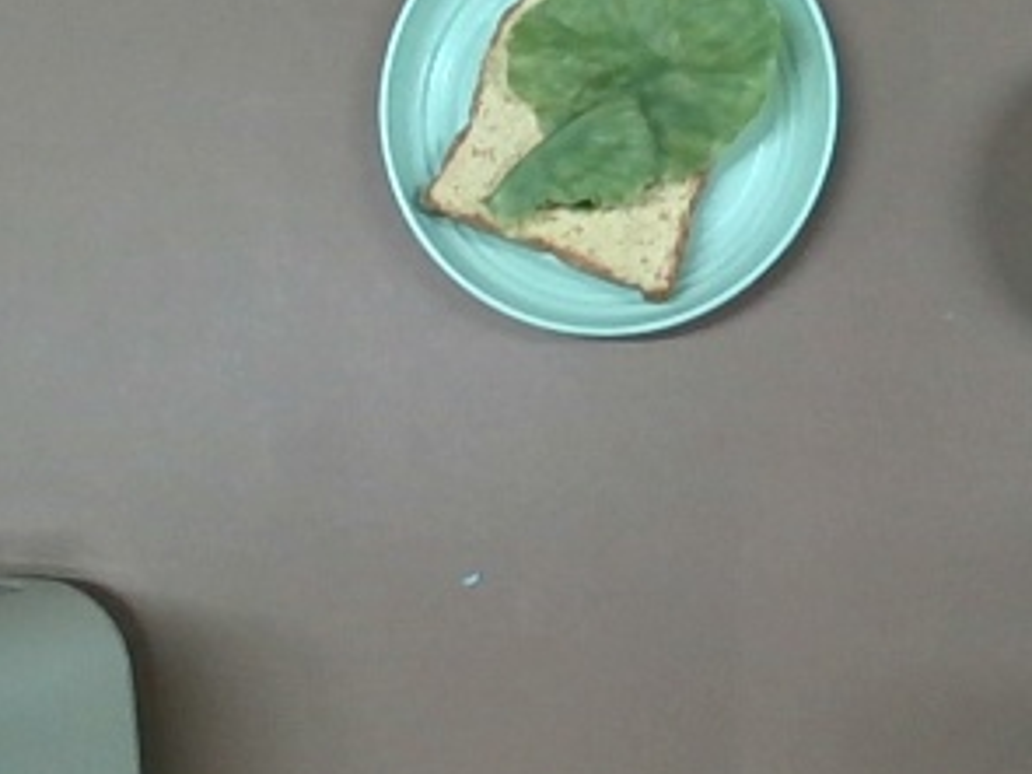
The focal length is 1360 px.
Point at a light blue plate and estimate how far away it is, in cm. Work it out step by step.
Pixel: (764, 190)
Edges: (379, 105), (837, 105)
Apparent size = 837 - 379 = 458 px
Physical size ≈ 20.0 cm
Distance = focal length · physical size / apparent size = 1360 · 20.0 / 458 = 59.4 cm
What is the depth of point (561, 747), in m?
0.613
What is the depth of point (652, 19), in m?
0.578
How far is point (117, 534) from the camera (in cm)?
63.3
